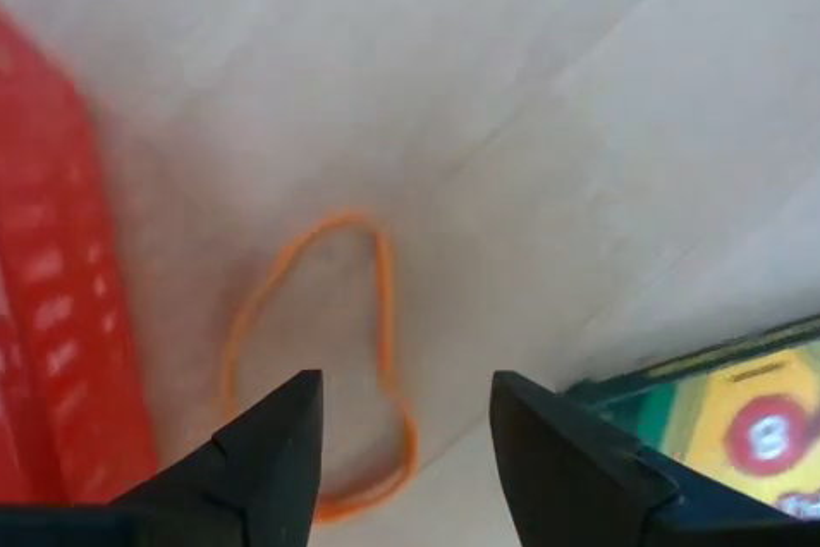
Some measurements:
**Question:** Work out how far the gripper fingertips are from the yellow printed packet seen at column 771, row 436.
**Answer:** 7.8 cm

